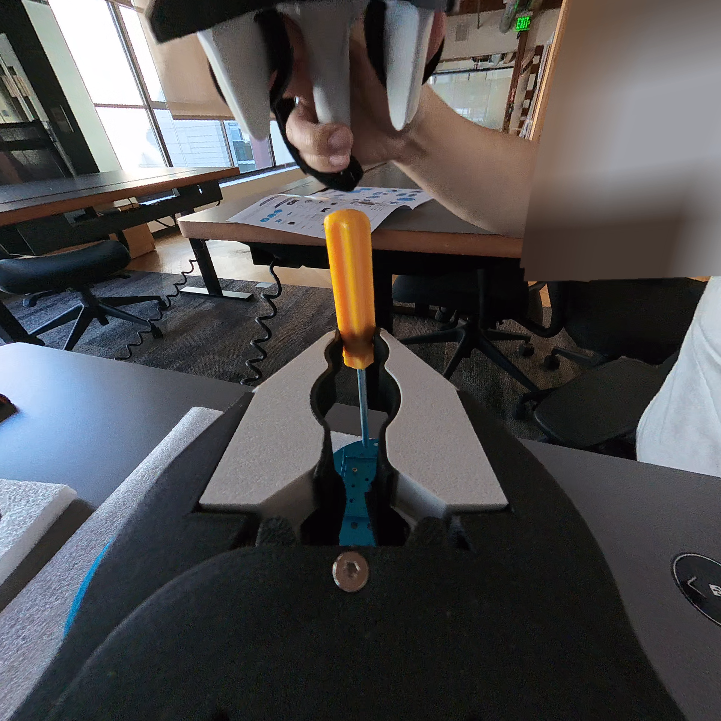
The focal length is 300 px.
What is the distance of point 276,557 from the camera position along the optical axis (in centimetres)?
5.2

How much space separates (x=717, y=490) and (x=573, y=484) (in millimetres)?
87

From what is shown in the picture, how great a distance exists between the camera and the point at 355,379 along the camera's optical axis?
4.492 ft

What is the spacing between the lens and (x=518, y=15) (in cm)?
412.1

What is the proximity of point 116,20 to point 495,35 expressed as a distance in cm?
488.0

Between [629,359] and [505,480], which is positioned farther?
[629,359]

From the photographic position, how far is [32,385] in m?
0.32

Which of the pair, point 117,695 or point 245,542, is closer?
point 117,695

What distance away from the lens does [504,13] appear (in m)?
4.25

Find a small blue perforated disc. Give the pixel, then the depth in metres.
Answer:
(357, 464), 0.212 metres

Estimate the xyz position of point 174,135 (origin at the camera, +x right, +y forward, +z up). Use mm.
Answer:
(-2273, 3688, 2745)

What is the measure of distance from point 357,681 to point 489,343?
129.9cm

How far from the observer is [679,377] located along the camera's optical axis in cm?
28.5

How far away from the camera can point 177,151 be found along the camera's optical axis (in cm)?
376.0

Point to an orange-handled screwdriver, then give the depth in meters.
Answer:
(349, 281), 0.115 meters

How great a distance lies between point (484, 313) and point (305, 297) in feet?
4.52

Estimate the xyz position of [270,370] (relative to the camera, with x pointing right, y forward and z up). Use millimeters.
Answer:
(-425, 1436, -49)

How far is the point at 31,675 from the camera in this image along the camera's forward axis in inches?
5.50

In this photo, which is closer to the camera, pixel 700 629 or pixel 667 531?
pixel 700 629
